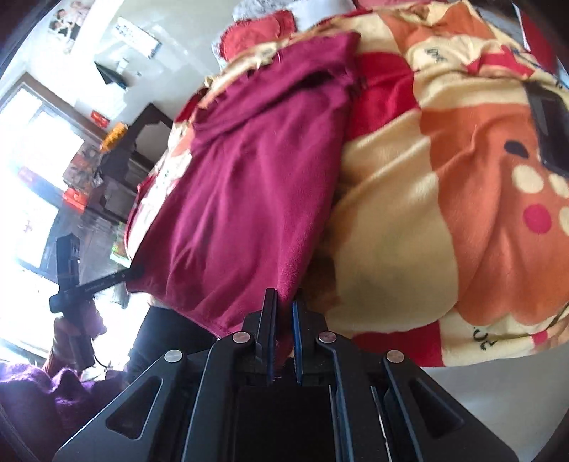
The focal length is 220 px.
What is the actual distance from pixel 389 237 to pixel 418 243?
0.067 ft

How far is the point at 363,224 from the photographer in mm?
138

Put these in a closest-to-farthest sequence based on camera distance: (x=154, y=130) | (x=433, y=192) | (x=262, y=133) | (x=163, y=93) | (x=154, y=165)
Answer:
(x=433, y=192), (x=262, y=133), (x=163, y=93), (x=154, y=130), (x=154, y=165)

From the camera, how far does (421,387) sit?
0.162 feet

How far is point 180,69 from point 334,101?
174.8 cm

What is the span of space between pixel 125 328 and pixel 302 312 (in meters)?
2.413

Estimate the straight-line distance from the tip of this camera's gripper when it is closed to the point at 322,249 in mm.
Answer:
43

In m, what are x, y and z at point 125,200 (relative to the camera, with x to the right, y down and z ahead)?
(-1.756, -0.426, 1.923)

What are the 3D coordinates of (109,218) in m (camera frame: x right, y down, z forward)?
(-1.897, -0.231, 1.817)

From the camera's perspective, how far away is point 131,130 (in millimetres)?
1308

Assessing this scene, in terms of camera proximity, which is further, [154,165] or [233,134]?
[154,165]

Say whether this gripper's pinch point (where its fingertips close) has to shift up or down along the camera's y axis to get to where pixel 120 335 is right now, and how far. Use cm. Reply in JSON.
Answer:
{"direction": "down", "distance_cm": 96.8}

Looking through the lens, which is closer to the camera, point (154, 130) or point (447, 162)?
point (447, 162)

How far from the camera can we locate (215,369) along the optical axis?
0.200 ft

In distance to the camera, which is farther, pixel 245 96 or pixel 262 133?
pixel 245 96

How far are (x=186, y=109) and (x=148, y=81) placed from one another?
4.678 ft

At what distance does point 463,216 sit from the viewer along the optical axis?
0.374 feet

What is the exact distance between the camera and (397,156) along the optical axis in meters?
0.150

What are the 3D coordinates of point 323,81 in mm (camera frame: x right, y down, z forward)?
(54, -222, 247)

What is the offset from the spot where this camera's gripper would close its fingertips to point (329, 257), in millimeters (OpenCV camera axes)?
(29, -24, 16)

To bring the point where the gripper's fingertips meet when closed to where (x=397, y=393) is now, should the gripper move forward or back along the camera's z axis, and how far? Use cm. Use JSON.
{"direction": "back", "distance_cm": 8.1}

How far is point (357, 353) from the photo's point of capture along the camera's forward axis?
0.223ft

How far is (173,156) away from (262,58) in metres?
0.367

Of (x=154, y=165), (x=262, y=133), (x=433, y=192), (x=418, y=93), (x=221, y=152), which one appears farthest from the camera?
(x=154, y=165)

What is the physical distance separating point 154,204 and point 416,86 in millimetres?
571

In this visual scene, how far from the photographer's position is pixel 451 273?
0.114 m

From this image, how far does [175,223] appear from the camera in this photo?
0.325 meters
